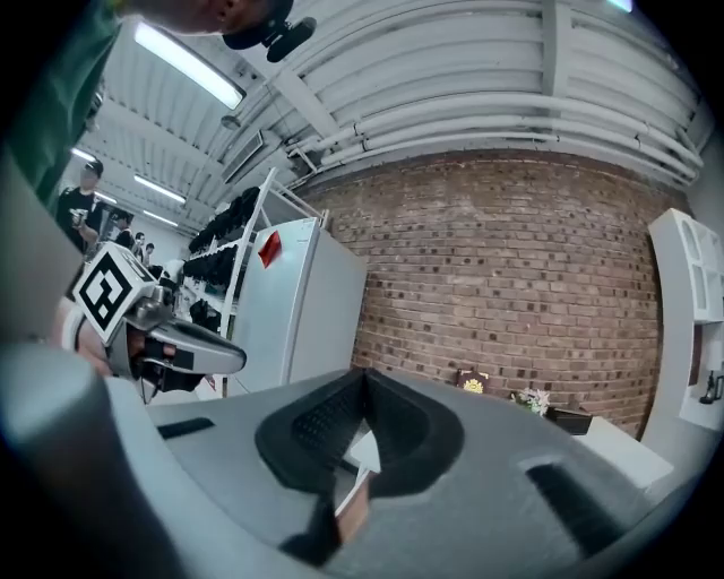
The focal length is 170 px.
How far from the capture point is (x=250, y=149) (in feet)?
4.742

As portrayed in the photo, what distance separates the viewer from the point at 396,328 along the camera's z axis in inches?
40.58

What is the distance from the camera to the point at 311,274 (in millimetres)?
704

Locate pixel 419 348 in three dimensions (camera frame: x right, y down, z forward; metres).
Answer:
(0.323, 0.381, 0.935)

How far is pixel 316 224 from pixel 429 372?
97.0 cm

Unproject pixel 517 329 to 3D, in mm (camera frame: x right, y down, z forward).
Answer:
(809, 242, 702)

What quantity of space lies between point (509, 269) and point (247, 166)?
2913mm

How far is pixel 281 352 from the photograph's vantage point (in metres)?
0.602

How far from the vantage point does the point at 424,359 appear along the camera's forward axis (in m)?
0.904

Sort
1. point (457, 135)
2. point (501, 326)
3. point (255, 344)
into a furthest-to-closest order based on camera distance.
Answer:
point (457, 135), point (501, 326), point (255, 344)

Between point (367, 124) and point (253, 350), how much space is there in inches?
65.64

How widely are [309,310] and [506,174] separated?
5.058 ft

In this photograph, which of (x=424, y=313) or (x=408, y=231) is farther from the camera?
(x=408, y=231)

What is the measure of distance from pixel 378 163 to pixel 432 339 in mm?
1640

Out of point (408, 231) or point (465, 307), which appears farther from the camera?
point (408, 231)

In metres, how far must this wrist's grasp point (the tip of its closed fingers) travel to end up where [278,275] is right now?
0.709

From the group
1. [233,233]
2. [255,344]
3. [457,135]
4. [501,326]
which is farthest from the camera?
[233,233]

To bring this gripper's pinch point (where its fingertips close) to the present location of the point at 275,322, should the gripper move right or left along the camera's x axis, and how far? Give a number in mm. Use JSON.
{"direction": "left", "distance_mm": 358}

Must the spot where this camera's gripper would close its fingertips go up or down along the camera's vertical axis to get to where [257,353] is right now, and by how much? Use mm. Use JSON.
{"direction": "down", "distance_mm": 264}

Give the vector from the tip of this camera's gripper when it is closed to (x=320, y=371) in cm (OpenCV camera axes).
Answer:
(-21.0, 39.0, 68.5)

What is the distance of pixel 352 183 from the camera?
1573 millimetres

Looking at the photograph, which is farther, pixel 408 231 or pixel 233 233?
pixel 233 233

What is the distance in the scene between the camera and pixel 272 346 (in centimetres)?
63.1

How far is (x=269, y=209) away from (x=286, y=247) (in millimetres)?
851

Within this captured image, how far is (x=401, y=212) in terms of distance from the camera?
1.217 metres

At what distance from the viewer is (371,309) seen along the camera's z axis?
114.6 centimetres

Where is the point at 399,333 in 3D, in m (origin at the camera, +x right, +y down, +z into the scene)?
(0.222, 0.303, 1.013)
